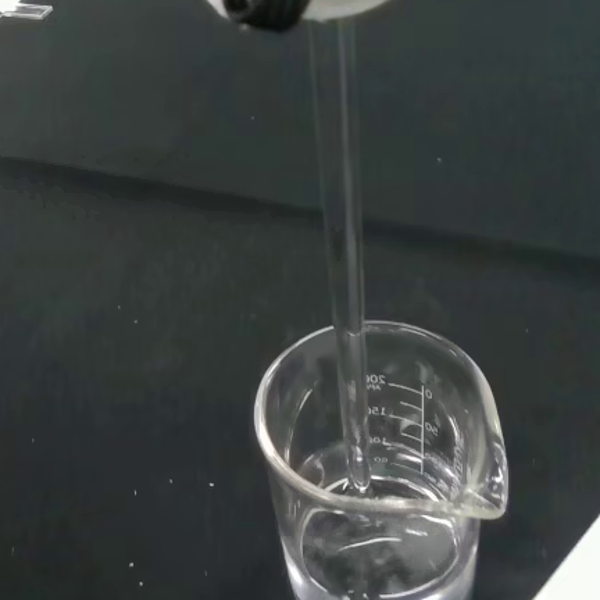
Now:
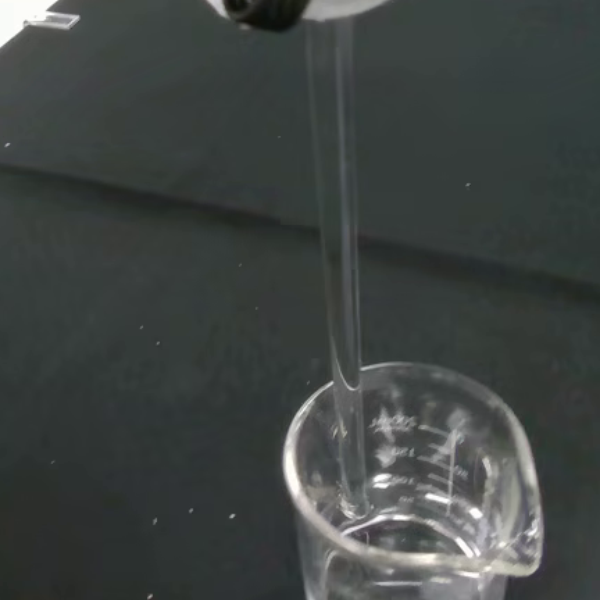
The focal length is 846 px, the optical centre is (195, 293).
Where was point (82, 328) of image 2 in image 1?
[60, 310]
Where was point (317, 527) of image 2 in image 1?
[289, 480]
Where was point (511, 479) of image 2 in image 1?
[478, 430]
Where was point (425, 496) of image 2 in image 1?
[398, 455]
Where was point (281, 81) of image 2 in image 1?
[253, 65]
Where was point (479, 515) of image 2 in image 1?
[453, 474]
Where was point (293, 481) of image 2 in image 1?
[265, 440]
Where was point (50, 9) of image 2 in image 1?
[22, 0]
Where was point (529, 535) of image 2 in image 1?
[496, 481]
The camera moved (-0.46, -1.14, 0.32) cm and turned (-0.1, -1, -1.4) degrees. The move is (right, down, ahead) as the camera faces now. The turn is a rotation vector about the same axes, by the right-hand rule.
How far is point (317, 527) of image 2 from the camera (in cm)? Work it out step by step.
In image 1: (289, 480)
Lens distortion: small
Corrected for the turn = (289, 480) rotated by (0.1, 1, 1.4) degrees = (299, 481)
Disparity in y = 481 - 527 = -46 px
Pixels from centre = 481 - 293 = 188 px
Depth = (focal length · move down - pixels from centre · move ahead) / disparity = (846 · (-1.14) - 188 · 0.32) / (-46) = (-964.44 - 60.16) / (-46) = -1024.6 / (-46) = 22.3 cm
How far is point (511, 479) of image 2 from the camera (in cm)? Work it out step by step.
In image 1: (478, 430)
Lens distortion: small
Corrected for the turn = (478, 430) rotated by (0.1, 1, 1.4) degrees = (491, 436)
Disparity in y = 436 - 479 = -43 px
Pixels from centre = 436 - 293 = 143 px
Depth = (focal length · move down - pixels from centre · move ahead) / disparity = (846 · (-1.14) - 143 · 0.32) / (-43) = (-964.44 - 45.76) / (-43) = -1010.2 / (-43) = 23.5 cm
